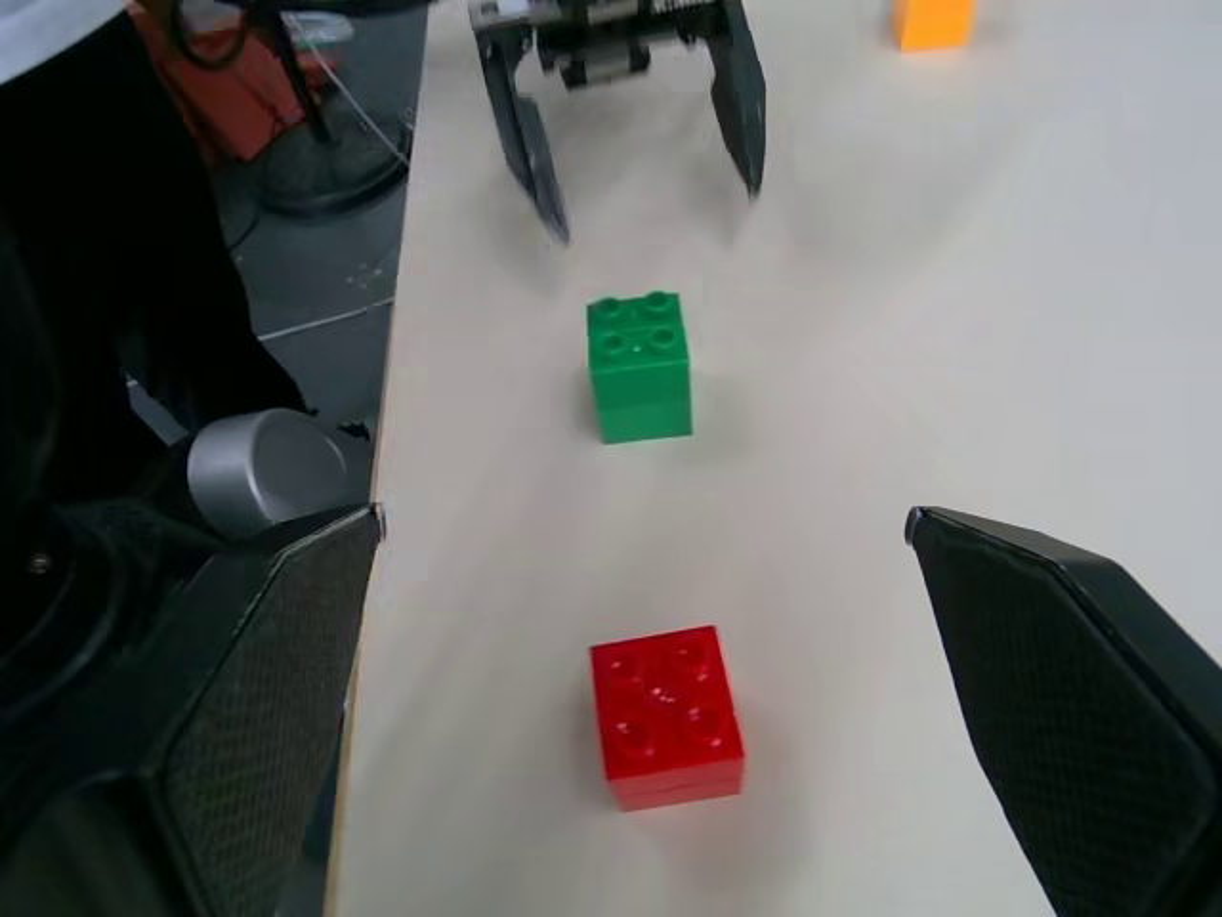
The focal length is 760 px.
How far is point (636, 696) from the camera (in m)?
0.175
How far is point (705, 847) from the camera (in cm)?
18.4
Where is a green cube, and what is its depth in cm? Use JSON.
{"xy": [638, 342], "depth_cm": 23.6}
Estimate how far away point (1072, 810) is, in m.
0.069
